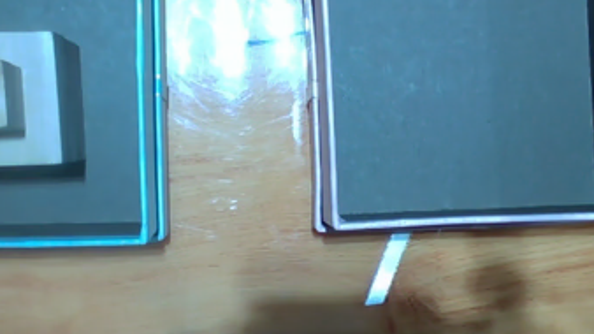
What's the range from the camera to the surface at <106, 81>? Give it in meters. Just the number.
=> 0.414
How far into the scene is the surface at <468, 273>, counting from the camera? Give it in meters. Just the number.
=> 0.434
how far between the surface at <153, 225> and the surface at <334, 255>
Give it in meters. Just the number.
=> 0.107
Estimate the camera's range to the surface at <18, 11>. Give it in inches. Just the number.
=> 16.1
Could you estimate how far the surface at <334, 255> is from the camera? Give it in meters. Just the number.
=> 0.429
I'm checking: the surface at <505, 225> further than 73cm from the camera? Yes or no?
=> No.
